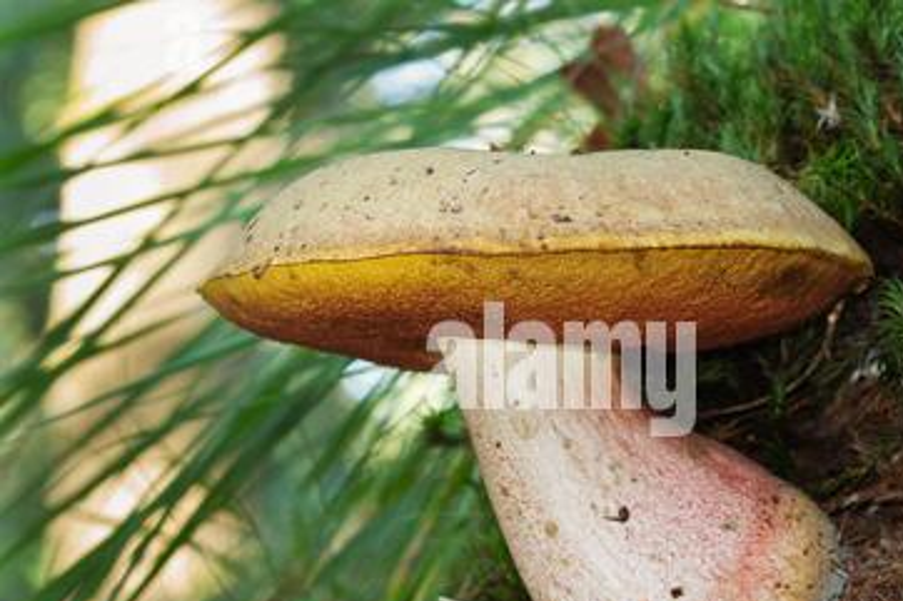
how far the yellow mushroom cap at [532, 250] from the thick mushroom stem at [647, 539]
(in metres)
Around 0.077 m.

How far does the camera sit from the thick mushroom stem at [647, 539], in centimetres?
34.1 cm or so.

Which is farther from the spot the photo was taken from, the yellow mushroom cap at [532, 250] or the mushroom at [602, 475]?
The mushroom sits farther back.

